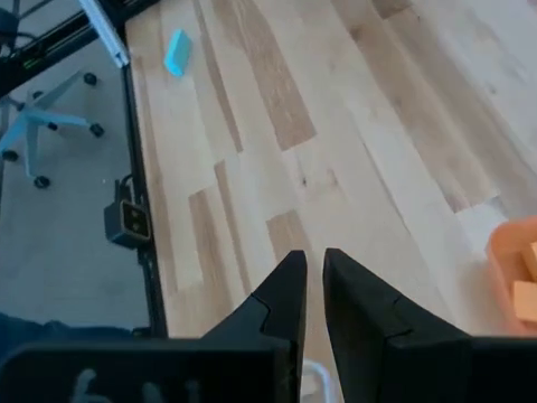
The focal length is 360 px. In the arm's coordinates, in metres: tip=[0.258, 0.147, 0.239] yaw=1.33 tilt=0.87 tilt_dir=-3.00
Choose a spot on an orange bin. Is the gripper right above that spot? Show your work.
Orange bin: at (516, 234)
Where the gripper would land: (405, 334)
Error right in the image ≈ 0.095 m
Error up in the image ≈ 0.067 m
Image right, in the arm's axes = (cos(yaw), sin(yaw)) = (cos(1.33), sin(1.33)) = (0.238, 0.971)
Image up, in the arm's axes = (-sin(yaw), cos(yaw)) = (-0.971, 0.238)
Move = error right × image right + error up × image up = 0.095 × (0.238, 0.971) + 0.067 × (-0.971, 0.238) = (-0.042, 0.108) m
New position = tip + move = (0.258, 0.147) + (-0.042, 0.108) = (0.216, 0.255) m
Length of the move = √((-0.042)² + 0.108²) = 0.116 m
Lined up (within 0.02 m)? 0.116 ≥ 0.02, so no
